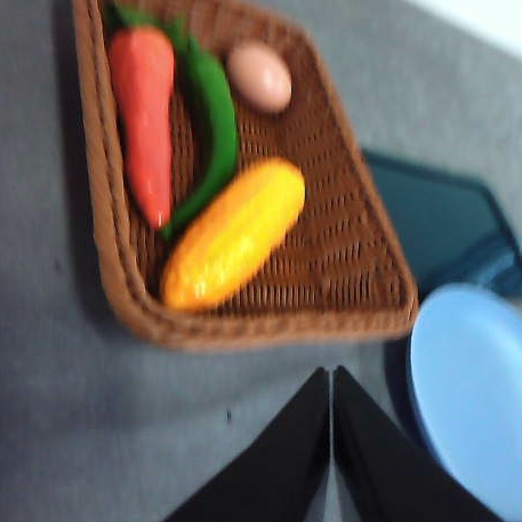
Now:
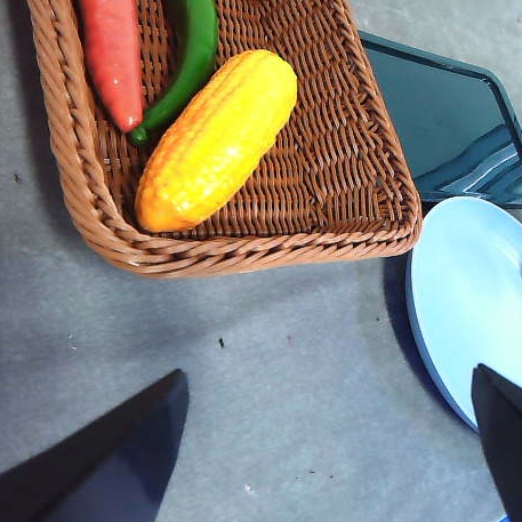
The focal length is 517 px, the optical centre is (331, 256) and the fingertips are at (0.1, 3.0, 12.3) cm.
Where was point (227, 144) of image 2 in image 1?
[242, 239]
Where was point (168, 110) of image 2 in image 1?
[192, 210]
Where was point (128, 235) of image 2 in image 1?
[152, 313]
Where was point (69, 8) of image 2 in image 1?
[115, 131]
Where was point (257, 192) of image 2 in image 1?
[267, 279]
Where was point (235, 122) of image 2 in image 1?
[250, 222]
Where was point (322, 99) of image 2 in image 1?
[327, 204]
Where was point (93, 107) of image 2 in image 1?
[128, 208]
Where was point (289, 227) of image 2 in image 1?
[295, 310]
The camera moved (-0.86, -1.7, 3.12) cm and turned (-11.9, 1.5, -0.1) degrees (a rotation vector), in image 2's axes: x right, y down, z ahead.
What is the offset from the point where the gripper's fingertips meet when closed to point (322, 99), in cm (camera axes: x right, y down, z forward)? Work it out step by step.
Same point in image 1: (327, 204)
Lens distortion: small
With the camera's turn undone = (327, 204) rotated by (11.9, -1.5, 0.1) degrees = (313, 91)
Parallax in x = 313 - 322 = -9 px, too small to triangulate
Depth ≈ 34.9 cm
Right of the camera = (x - centre x) × depth / focal length = (322 - 331) × 34.9 / 517 = -0.6 cm
Down from the camera = (y - centre y) × depth / focal length = (99 - 256) × 34.9 / 517 = -10.6 cm
Offset = (right, down, depth) - fingertips = (-0.6, -10.6, 34.9) - (0.1, 3.0, 12.3) = (-0.7, -13.6, 22.6) cm
Would closing now pinch that exact spot? no
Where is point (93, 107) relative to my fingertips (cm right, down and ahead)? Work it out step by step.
Same point in image 1: (128, 208)
Lens distortion: small, but the shift is too small to rely on once the turn is undone
Depth ≈ 26.6 cm
Right of the camera = (x - centre x) × depth / focal length = (93 - 331) × 26.6 / 517 = -12.2 cm
Down from the camera = (y - centre y) × depth / focal length = (107 - 256) × 26.6 / 517 = -7.7 cm
Offset = (right, down, depth) - fingertips = (-12.2, -7.7, 26.6) - (0.1, 3.0, 12.3) = (-12.3, -10.7, 14.3) cm
Would closing now pinch that exact spot? no
